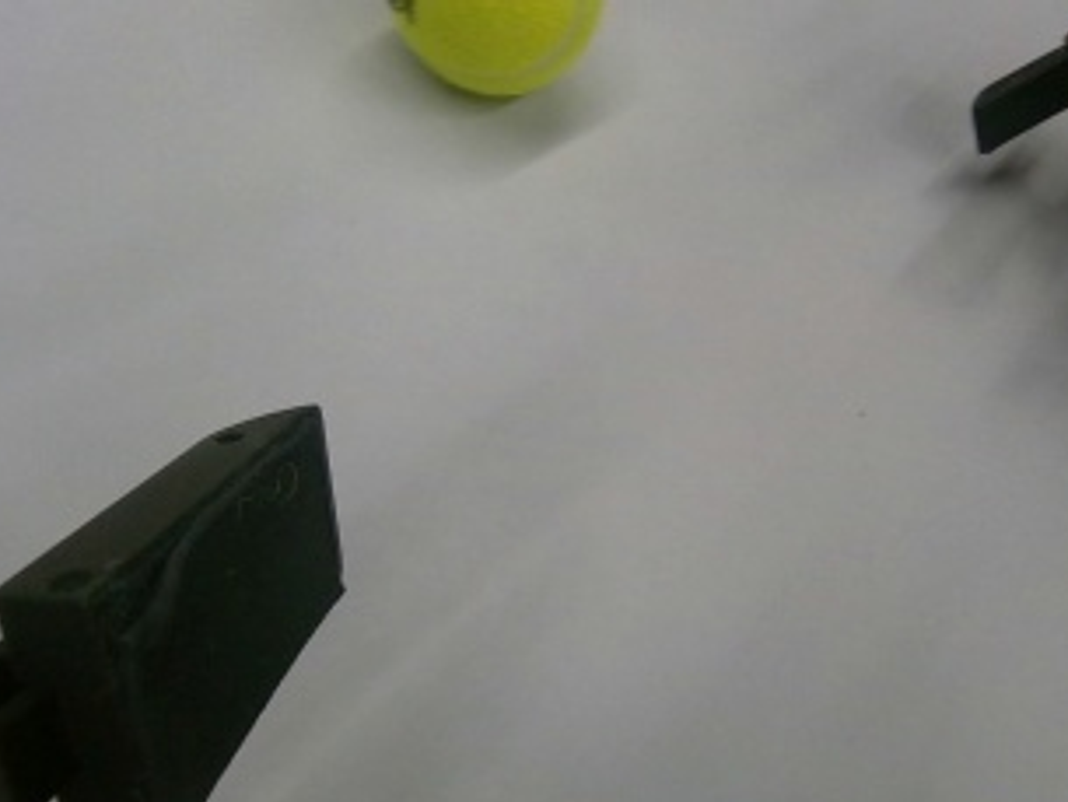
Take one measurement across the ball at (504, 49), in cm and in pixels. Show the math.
Physical size ≈ 5.1 cm
Opposite edges: (411, 49), (583, 49)
Size in the image = 583 - 411 = 172 px
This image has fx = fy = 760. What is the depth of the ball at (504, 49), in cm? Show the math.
Distance from the camera = focal length × physical size / size in the image = 760 × 5.1 / 172 = 22.5 cm
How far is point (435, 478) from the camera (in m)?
0.19
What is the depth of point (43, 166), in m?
0.20
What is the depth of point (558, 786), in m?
0.17
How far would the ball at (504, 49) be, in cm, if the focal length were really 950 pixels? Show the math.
Distance from the camera = focal length × physical size / size in the image = 950 × 5.1 / 172 = 28.2 cm
